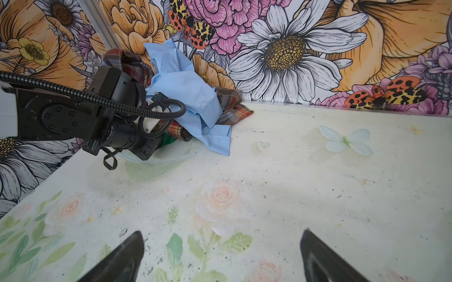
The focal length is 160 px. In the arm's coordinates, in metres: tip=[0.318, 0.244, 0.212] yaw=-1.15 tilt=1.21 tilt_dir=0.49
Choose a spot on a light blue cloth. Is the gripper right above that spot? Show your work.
Light blue cloth: pixel (176, 80)
Spot straight below the gripper: (245, 277)
Gap right in the picture ≈ -0.134 m
Gap up in the picture ≈ 0.393 m
Picture right, in the arm's axes = (cos(yaw), sin(yaw)) = (cos(-1.15), sin(-1.15)) = (0.408, -0.913)
Picture up, in the arm's axes = (-sin(yaw), cos(yaw)) = (0.913, 0.408)
Move = gap right × picture right + gap up × picture up = -0.134 × (0.408, -0.913) + 0.393 × (0.913, 0.408) = (0.304, 0.283) m
New position = tip + move = (0.318, 0.244) + (0.304, 0.283) = (0.622, 0.527) m
Length of the move = √(0.304² + 0.283²) = 0.415 m
Lined up (within 0.02 m)? 0.415 ≥ 0.02, so no
